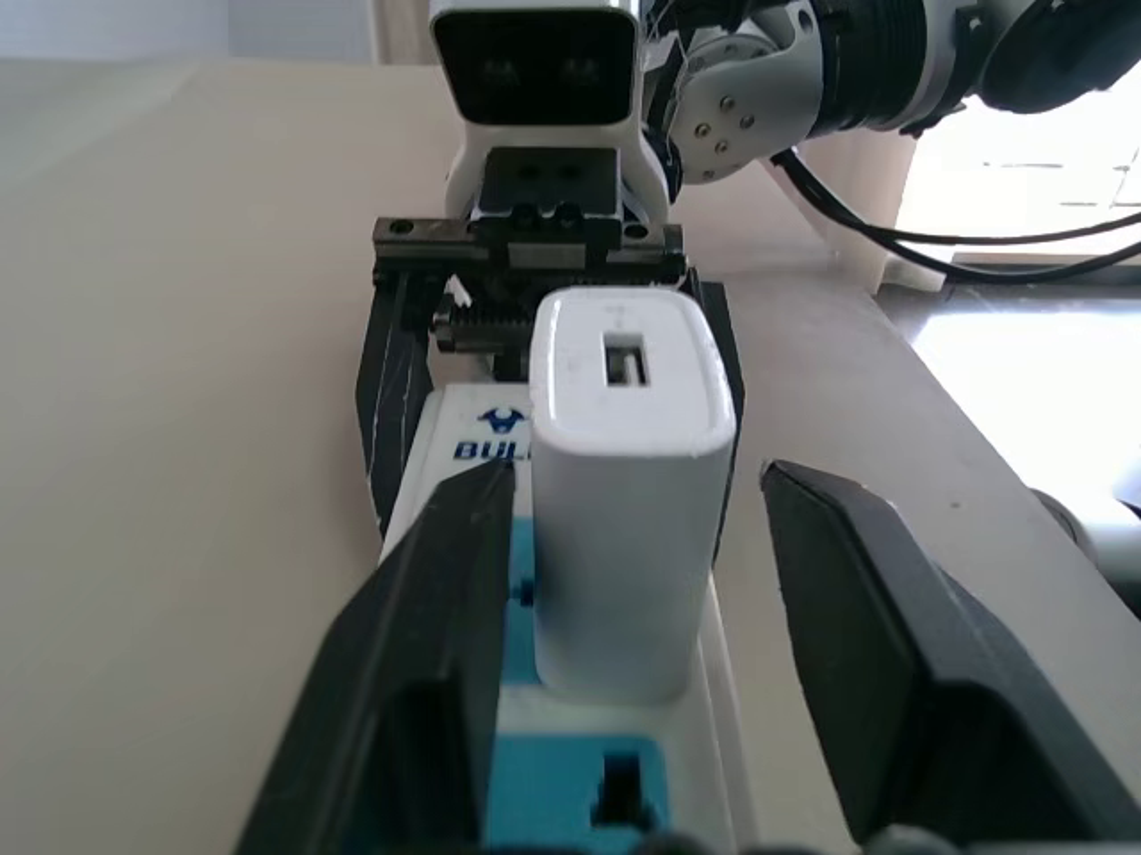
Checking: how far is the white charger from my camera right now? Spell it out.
eighty-two millimetres
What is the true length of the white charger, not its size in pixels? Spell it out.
sixty-one millimetres
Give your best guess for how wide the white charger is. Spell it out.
twenty-three millimetres
